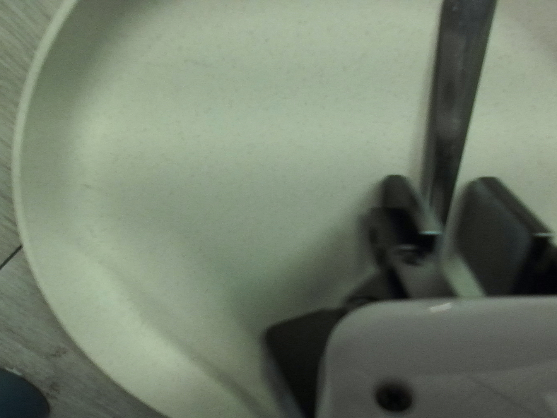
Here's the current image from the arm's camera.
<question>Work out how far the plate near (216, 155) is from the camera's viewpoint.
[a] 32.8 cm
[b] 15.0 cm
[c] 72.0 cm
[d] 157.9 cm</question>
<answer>b</answer>
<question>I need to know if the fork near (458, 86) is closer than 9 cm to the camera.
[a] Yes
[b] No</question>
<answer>b</answer>
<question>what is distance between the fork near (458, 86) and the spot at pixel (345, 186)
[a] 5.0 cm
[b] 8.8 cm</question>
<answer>a</answer>
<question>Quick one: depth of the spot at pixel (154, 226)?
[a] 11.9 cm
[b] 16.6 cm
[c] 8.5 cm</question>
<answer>b</answer>
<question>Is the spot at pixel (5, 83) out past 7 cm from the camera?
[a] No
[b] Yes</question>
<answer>b</answer>
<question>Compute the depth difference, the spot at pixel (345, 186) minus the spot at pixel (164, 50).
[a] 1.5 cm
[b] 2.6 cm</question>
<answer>b</answer>
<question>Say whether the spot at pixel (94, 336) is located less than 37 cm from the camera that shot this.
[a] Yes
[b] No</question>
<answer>a</answer>
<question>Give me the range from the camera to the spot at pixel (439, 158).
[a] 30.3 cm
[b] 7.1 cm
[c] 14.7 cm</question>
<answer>c</answer>
